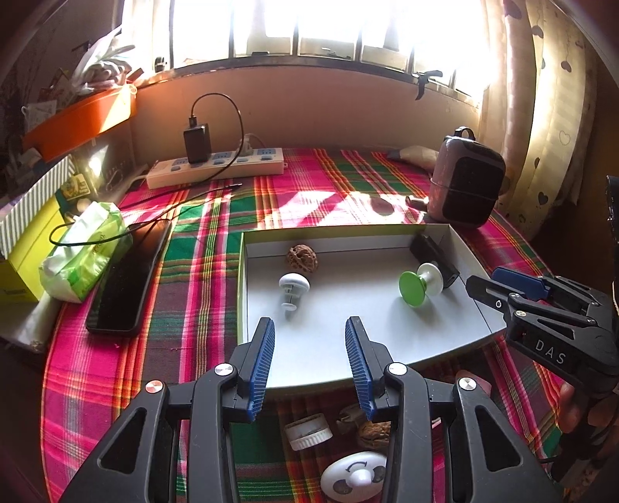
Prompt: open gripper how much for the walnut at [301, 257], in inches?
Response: Maybe 1.1 in.

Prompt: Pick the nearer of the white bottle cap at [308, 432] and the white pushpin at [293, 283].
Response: The white bottle cap is the nearer one.

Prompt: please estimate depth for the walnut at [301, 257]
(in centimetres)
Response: Somewhere near 21.1 cm.

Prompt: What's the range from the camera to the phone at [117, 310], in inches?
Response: Roughly 6.7 in from the viewpoint.

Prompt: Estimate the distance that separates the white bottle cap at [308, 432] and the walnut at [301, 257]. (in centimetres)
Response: About 14.2 cm.

